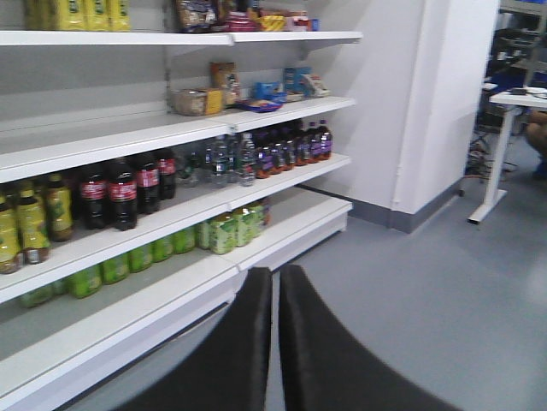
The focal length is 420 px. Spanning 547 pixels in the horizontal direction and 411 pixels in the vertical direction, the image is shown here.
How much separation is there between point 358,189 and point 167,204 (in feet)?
4.142

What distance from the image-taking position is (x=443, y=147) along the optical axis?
93.97 inches

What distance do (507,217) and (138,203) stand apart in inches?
85.41

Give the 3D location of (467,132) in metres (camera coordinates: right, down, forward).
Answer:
(1.239, -0.372, 2.675)

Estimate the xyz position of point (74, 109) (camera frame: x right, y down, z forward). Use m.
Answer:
(-0.627, -0.263, 1.362)

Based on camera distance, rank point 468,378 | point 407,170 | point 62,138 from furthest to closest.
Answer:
point 407,170 > point 468,378 > point 62,138

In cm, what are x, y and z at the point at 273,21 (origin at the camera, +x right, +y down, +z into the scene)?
(1.1, -66.4, 166.3)

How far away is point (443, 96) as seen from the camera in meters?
2.148

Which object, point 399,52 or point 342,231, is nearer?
point 399,52

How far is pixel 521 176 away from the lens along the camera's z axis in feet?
10.647

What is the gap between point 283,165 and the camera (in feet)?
6.247

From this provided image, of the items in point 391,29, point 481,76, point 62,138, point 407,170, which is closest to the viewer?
point 62,138

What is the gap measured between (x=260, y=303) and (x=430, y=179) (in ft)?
7.987

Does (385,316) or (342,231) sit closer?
(385,316)

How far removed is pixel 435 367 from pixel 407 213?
40.46 inches

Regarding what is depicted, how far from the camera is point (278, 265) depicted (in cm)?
188.2

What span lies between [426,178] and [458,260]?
0.481 m

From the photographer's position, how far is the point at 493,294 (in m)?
1.773

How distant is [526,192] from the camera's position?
295.0 centimetres

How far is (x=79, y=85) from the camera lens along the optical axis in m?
1.350

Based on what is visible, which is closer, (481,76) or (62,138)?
(62,138)

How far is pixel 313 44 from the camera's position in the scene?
2.235 metres

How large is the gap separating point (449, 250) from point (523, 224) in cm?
63.7
